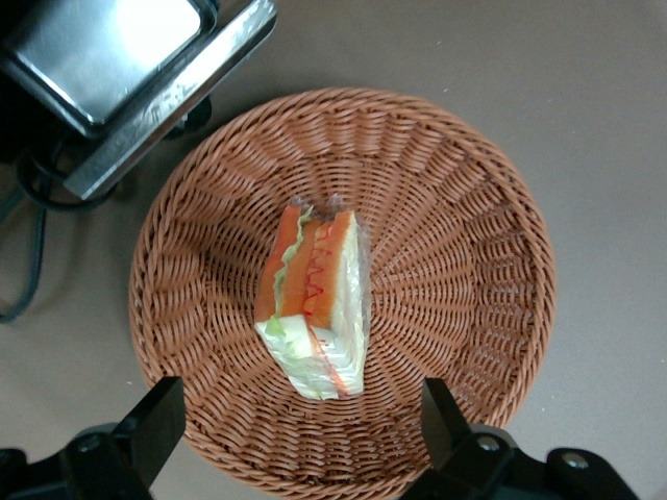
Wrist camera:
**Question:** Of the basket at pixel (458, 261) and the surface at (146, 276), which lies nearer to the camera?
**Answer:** the surface at (146, 276)

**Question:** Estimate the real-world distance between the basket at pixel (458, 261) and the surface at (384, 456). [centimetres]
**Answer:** roughly 16.2 centimeters

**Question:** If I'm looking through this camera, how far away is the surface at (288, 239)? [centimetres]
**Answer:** roughly 25.8 centimeters

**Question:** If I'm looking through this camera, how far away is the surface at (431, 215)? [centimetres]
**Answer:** roughly 31.3 centimeters

